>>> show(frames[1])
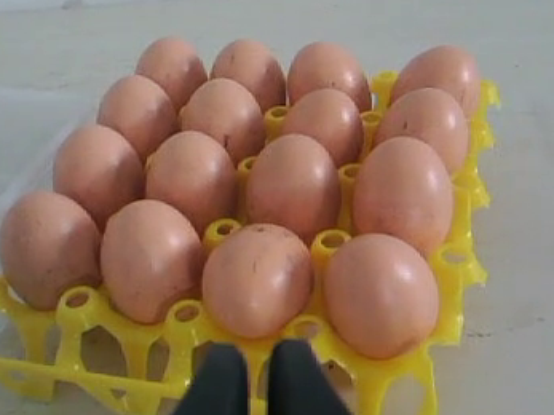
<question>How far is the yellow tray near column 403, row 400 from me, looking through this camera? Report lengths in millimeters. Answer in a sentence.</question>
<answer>It's roughly 301 mm from the lens.</answer>
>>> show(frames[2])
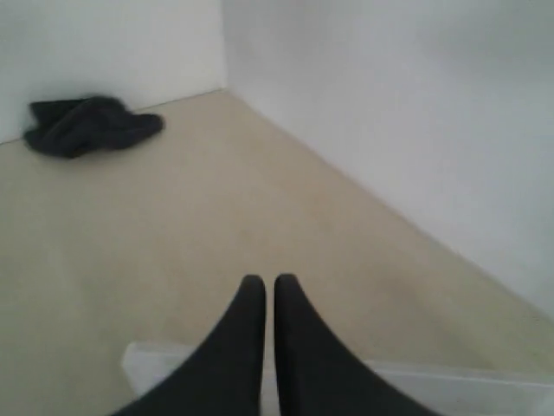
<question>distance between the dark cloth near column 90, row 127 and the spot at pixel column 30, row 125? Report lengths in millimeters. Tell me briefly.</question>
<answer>Straight line: 122 mm.</answer>
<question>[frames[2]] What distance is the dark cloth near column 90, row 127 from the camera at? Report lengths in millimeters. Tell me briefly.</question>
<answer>About 696 mm.</answer>
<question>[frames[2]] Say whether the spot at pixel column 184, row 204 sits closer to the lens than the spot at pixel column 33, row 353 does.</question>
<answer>No</answer>
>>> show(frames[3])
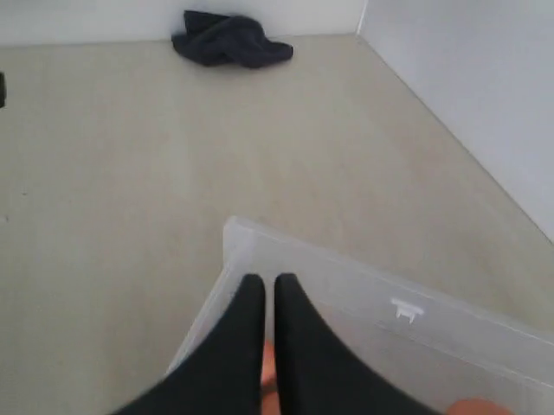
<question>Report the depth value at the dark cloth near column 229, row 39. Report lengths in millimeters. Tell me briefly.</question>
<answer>About 750 mm from the camera.</answer>
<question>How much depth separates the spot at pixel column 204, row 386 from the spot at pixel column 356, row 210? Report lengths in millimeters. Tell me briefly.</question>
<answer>Close to 458 mm.</answer>
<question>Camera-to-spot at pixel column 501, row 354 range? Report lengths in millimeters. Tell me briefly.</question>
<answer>About 370 mm from the camera.</answer>
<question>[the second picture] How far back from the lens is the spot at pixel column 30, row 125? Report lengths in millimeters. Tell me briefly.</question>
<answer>Close to 733 mm.</answer>
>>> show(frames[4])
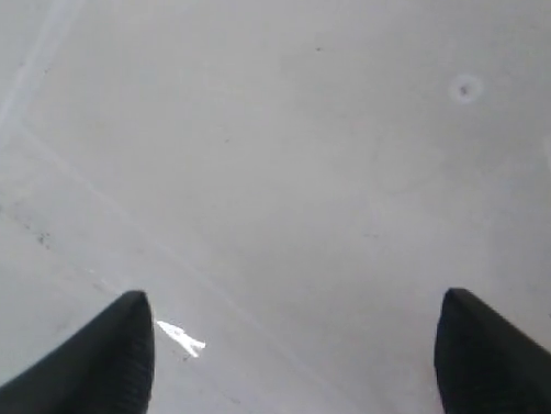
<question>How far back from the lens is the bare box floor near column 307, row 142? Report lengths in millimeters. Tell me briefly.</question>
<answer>Estimated at 167 mm.</answer>
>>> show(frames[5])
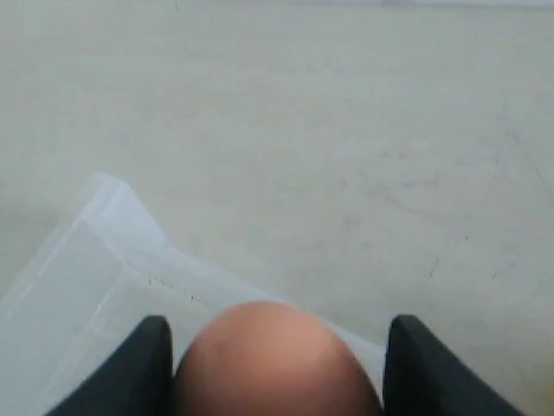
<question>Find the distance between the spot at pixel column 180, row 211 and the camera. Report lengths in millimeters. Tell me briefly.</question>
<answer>376 mm from the camera.</answer>
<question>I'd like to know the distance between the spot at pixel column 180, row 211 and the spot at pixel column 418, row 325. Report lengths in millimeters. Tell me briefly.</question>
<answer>~277 mm</answer>
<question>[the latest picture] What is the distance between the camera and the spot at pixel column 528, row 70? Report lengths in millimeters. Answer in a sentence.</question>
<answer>It's roughly 373 mm from the lens.</answer>
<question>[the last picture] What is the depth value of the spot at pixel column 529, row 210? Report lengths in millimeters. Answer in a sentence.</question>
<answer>It's roughly 328 mm from the lens.</answer>
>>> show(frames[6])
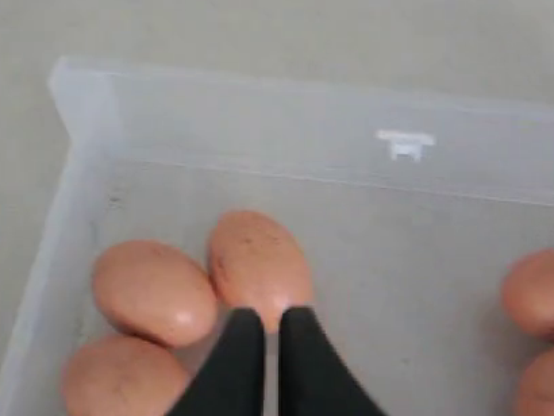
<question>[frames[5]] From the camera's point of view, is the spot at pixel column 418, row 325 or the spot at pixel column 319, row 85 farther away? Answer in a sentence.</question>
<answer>I'd go with the spot at pixel column 319, row 85.</answer>
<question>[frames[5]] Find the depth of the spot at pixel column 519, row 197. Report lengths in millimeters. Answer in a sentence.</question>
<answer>That's 333 mm.</answer>
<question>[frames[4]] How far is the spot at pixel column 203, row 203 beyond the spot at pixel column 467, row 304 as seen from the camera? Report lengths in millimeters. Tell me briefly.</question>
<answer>About 81 mm.</answer>
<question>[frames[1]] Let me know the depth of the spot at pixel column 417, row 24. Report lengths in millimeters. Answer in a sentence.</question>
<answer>It's 576 mm away.</answer>
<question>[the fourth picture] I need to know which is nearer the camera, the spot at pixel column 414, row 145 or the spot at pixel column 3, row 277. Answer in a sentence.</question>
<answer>It looks like the spot at pixel column 414, row 145 is nearer.</answer>
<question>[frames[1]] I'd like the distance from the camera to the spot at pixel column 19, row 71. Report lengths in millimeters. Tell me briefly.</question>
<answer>576 mm.</answer>
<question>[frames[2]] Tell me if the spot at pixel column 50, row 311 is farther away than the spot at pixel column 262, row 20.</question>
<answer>No</answer>
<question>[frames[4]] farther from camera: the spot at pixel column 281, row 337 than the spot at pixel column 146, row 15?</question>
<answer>Yes</answer>
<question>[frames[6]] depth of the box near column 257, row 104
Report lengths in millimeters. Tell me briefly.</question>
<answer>Depth: 331 mm.</answer>
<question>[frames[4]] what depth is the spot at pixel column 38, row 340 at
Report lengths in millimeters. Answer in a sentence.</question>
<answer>The spot at pixel column 38, row 340 sits about 256 mm away.</answer>
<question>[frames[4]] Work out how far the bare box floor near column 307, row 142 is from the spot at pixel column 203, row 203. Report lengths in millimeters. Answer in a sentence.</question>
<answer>My estimate is 47 mm.</answer>
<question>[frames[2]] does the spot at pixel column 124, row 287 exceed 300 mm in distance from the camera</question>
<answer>Yes</answer>
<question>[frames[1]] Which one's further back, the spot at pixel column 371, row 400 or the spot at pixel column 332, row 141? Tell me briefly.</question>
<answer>Farther: the spot at pixel column 332, row 141</answer>
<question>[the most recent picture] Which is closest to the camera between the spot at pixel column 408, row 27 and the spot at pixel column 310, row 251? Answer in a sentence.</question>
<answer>The closer one is the spot at pixel column 310, row 251.</answer>
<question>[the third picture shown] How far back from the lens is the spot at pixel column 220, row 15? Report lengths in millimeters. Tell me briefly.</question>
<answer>Around 795 mm.</answer>
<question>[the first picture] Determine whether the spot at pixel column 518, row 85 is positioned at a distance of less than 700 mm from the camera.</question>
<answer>Yes</answer>
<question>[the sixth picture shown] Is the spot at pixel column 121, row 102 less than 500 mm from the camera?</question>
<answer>Yes</answer>
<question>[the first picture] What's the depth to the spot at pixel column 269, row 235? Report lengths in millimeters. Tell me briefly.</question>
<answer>Estimated at 297 mm.</answer>
